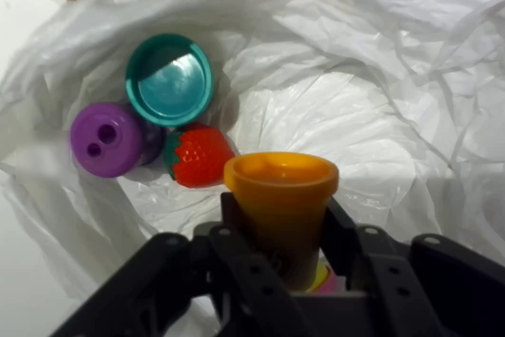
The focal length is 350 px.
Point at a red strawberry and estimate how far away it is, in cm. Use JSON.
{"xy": [196, 153], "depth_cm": 21.3}
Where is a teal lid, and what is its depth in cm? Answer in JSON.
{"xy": [169, 74], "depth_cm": 19.8}
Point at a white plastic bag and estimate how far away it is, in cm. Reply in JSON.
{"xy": [367, 78], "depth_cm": 22.7}
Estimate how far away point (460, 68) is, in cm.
19.5
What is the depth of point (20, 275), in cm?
30.1
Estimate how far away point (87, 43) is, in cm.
16.4
